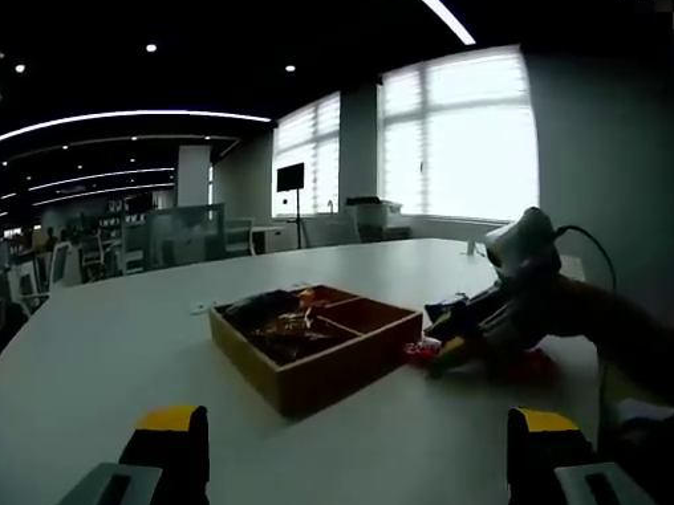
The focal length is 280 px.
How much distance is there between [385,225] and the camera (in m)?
2.519

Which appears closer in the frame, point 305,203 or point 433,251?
point 433,251

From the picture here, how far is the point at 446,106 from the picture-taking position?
7.700 feet

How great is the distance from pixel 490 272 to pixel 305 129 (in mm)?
3865

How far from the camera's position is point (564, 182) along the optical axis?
1616 millimetres

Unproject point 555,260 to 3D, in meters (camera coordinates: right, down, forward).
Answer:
(0.223, 0.002, 0.222)

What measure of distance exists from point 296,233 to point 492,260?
3563 millimetres

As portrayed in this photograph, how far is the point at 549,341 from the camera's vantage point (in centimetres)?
30.4

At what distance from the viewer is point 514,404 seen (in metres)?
0.190

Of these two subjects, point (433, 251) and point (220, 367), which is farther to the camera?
point (433, 251)

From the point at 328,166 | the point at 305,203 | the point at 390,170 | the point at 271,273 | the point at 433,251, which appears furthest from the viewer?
the point at 305,203

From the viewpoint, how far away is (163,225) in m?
1.186

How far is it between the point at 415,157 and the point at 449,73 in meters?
1.014

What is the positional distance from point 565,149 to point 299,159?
3566mm

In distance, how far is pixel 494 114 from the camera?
2.004 m

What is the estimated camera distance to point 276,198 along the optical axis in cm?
457.7

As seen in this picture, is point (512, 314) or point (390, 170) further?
point (390, 170)

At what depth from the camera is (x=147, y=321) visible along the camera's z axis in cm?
40.1

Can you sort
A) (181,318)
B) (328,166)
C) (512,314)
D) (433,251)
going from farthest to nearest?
1. (328,166)
2. (433,251)
3. (181,318)
4. (512,314)

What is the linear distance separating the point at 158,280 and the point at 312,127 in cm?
368.2

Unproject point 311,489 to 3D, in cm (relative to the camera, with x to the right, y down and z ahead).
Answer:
(-1.9, 14.7, 12.7)

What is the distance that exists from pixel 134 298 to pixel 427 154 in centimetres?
272.1

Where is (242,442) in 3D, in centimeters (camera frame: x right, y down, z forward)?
(-7.6, 14.2, 16.8)
